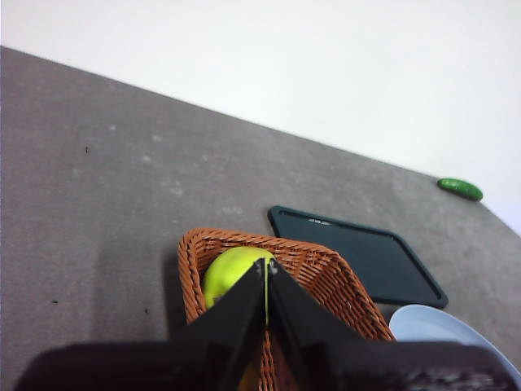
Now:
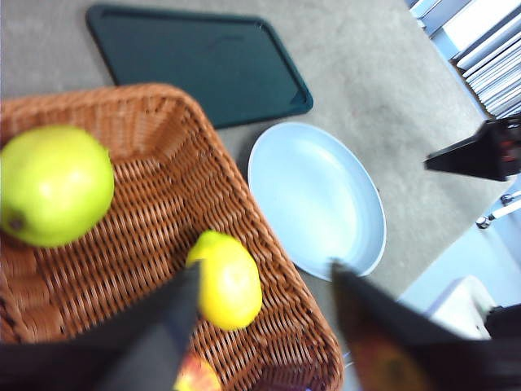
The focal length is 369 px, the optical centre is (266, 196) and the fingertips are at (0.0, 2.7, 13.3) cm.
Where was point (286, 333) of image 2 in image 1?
out of view
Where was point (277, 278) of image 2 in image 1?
out of view
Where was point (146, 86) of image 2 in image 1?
[310, 244]
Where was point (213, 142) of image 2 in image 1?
[360, 290]
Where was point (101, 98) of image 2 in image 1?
[280, 244]
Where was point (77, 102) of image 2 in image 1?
[266, 242]
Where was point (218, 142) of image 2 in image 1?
[364, 291]
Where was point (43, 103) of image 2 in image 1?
[247, 237]
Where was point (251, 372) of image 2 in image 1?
out of view
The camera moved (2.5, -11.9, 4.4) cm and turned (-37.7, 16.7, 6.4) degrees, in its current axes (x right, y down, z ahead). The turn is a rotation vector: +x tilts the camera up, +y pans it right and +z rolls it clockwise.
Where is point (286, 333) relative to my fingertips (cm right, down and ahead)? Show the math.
Same point in image 1: out of view, so can't triangulate
Depth ≈ 31.5 cm
Right of the camera = (x - centre x) · depth / focal length = (286 - 266) · 31.5 / 369 = 1.7 cm
Down from the camera = (y - centre y) · depth / focal length = (333 - 196) · 31.5 / 369 = 11.7 cm
Offset = (right, down, depth) - fingertips = (1.7, 11.7, 31.5) - (0.0, 2.7, 13.3) = (1.7, 9.0, 18.2) cm
Would the fingertips close on that exact spot? no
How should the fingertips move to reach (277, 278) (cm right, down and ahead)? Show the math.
Same point in image 1: out of view, so can't triangulate
Depth ≈ 31.4 cm
Right of the camera = (x - centre x) · depth / focal length = (277 - 266) · 31.4 / 369 = 0.9 cm
Down from the camera = (y - centre y) · depth / focal length = (278 - 196) · 31.4 / 369 = 7.0 cm
Offset = (right, down, depth) - fingertips = (0.9, 7.0, 31.4) - (0.0, 2.7, 13.3) = (0.9, 4.3, 18.1) cm
Would the fingertips close on that exact spot? no
